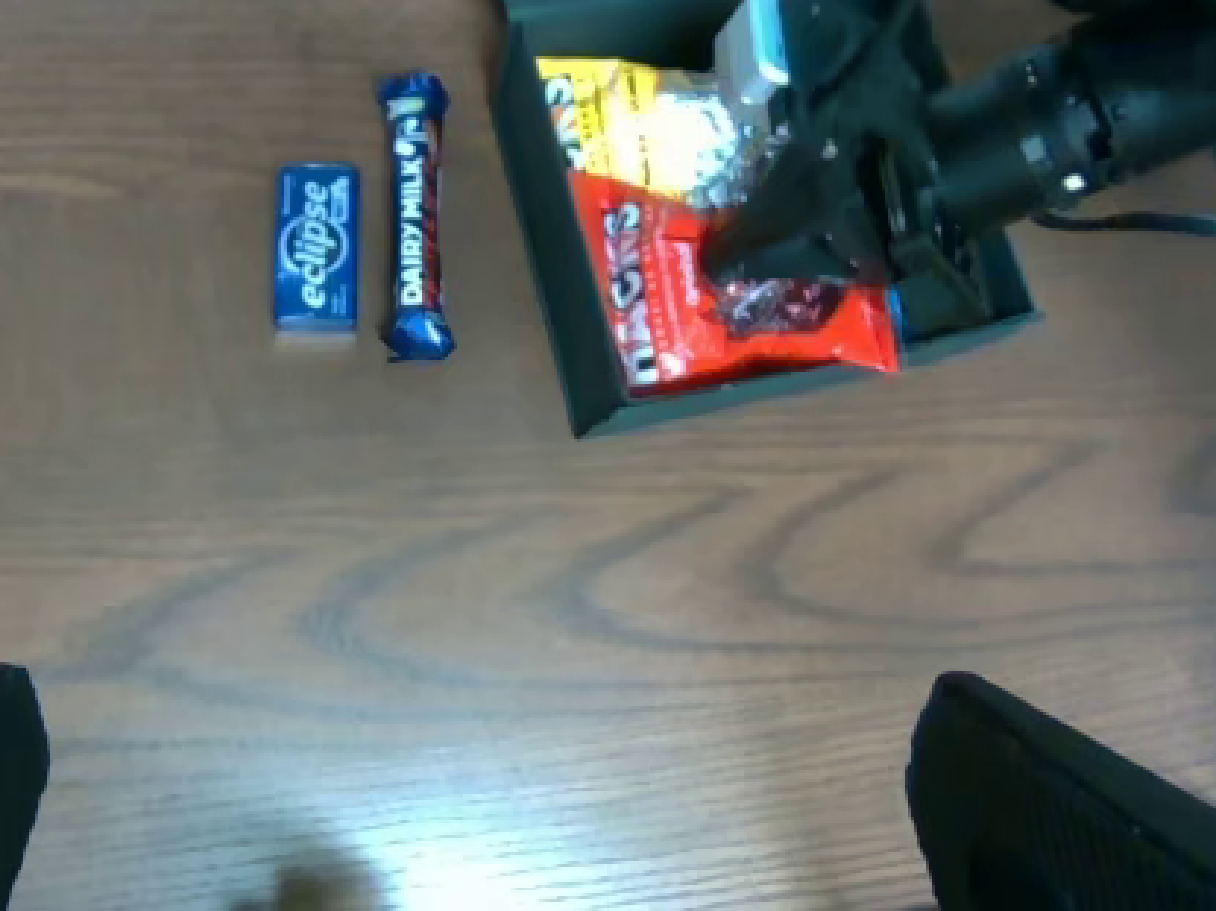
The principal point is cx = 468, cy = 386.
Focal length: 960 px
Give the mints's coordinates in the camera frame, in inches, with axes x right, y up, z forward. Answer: (-2.8, 2.5, 17.6)
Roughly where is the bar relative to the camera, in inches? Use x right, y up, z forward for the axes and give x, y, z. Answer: (-1.0, 3.1, 17.6)
